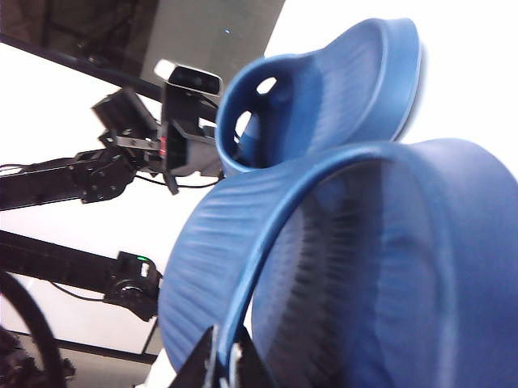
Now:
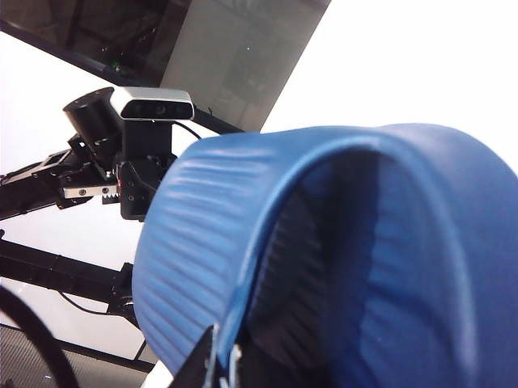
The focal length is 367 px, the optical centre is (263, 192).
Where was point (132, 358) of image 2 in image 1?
[139, 352]
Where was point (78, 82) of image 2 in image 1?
[52, 77]
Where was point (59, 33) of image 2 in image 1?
[33, 32]
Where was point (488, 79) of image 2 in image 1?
[461, 15]
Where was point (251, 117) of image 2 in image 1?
hidden
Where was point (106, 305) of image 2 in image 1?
[103, 294]
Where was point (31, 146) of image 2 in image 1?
[12, 147]
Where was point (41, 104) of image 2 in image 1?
[18, 103]
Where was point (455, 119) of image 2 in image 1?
[430, 61]
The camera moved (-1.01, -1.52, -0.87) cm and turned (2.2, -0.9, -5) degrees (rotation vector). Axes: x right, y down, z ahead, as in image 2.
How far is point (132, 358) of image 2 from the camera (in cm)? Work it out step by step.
Match in image 1: (139, 352)
Lens distortion: small
Corrected for the turn = (139, 352) rotated by (-2.2, 0.9, 5) degrees = (129, 357)
Parallax in x = 129 - 132 = -3 px, too small to triangulate
Estimated depth ≈ 152.7 cm
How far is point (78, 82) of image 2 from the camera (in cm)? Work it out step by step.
Match in image 1: (52, 77)
Lens distortion: small
Corrected for the turn = (52, 77) rotated by (-2.2, 0.9, 5) degrees = (72, 76)
Parallax in x = 72 - 78 = -6 px, too small to triangulate
Estimated depth ≈ 98.3 cm
